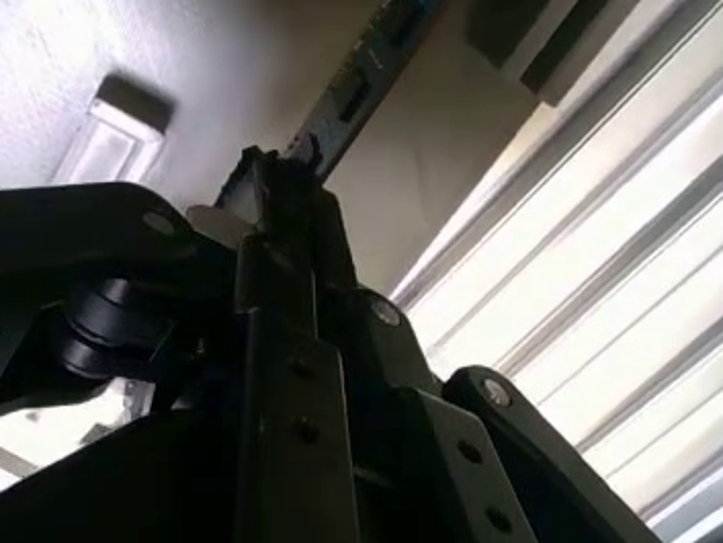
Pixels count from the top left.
please estimate depth for the surface at 58,138
a) 29.1 cm
b) 17.9 cm
c) 11.0 cm
b

Does the camera see the surface at 660,181 at a greater distance than the surface at 250,271?
a) Yes
b) No
a

between the surface at 76,470 and the surface at 379,269 which is further from camera
a) the surface at 76,470
b) the surface at 379,269
b

Find the distance between the surface at 130,298 and the camera.
a) 10.1 cm
b) 14.4 cm
a

How far is the surface at 398,240 from where the picture was taken?
a) 39.5 cm
b) 20.7 cm
b

